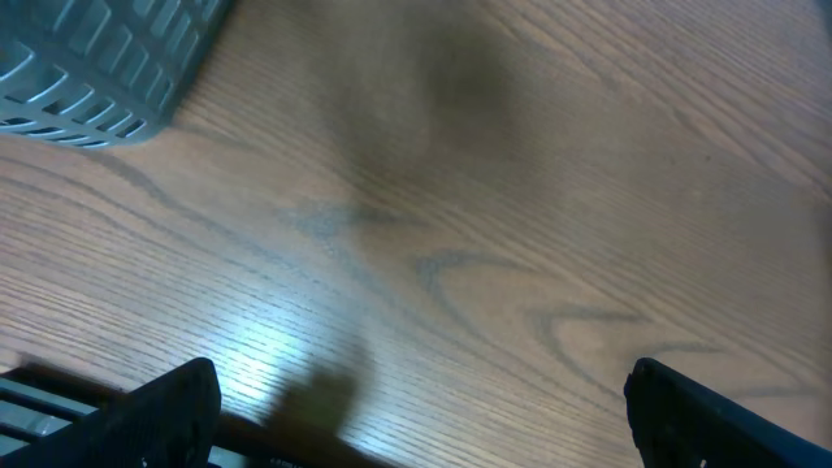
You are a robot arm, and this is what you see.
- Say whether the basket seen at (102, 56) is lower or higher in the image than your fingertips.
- Higher.
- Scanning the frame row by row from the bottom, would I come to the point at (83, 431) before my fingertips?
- Yes.
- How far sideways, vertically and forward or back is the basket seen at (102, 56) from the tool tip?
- Left 0.146m; up 0.061m; forward 0.139m.
